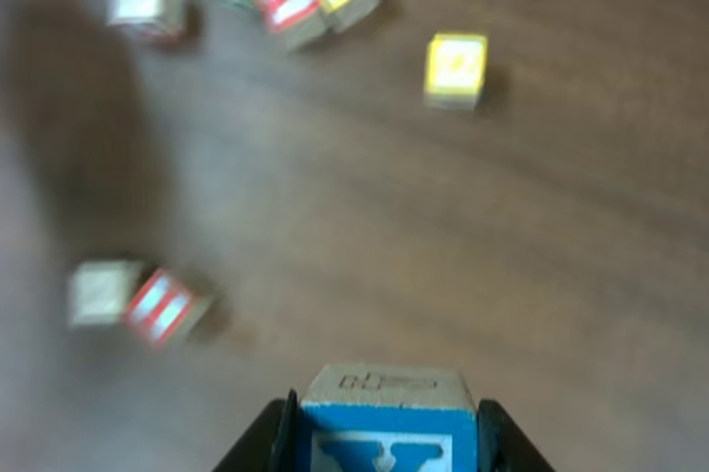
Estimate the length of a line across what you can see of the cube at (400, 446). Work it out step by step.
Physical size ≈ 2.7 cm
Endpoints: (297, 446), (476, 446)
Size in pixels = 476 - 297 = 179 px
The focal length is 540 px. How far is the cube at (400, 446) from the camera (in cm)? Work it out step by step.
Depth = focal length · physical size / size in pixels = 540 · 2.7 / 179 = 8.1 cm
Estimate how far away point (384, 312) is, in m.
0.31
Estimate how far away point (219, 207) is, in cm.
31.7
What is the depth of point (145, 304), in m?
0.32
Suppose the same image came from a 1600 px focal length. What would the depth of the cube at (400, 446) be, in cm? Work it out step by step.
Depth = focal length · physical size / size in pixels = 1600 · 2.7 / 179 = 24.1 cm
